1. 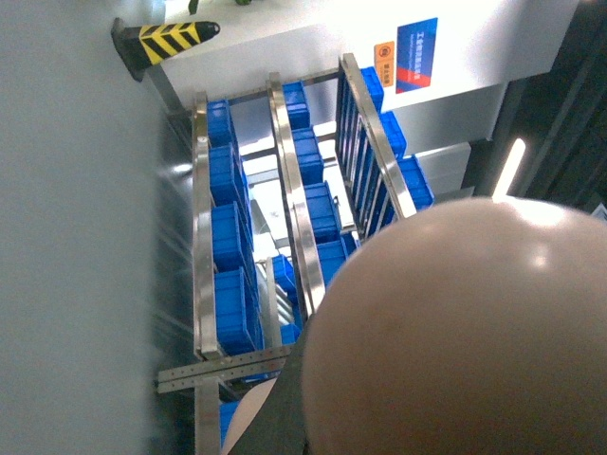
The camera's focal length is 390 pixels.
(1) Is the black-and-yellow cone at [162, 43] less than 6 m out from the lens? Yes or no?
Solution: Yes.
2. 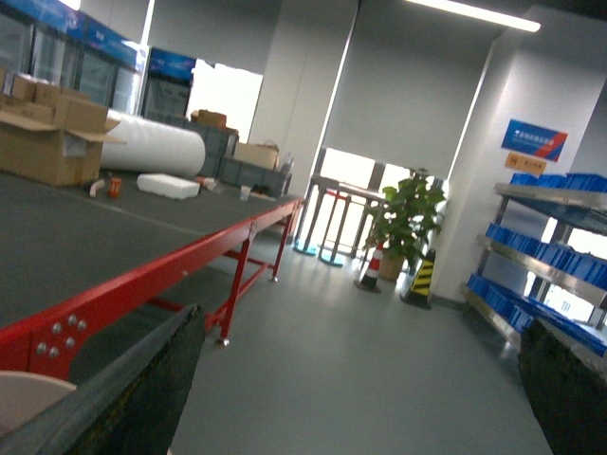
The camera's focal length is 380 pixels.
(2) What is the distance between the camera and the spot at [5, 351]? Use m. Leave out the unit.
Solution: 0.635
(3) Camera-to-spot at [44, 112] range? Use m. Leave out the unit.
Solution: 1.530
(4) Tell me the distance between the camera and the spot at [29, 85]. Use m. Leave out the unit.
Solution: 1.659
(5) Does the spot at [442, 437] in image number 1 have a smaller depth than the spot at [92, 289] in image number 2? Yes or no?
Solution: Yes.
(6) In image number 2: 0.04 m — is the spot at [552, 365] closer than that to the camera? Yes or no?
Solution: No.
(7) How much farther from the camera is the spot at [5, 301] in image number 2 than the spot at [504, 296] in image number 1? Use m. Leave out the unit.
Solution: 0.689
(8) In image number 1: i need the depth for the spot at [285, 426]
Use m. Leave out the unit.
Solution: 0.077
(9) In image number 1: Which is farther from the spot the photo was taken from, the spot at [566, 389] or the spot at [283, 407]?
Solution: spot at [283, 407]
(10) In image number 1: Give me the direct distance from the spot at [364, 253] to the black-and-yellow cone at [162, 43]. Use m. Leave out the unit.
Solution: 2.899
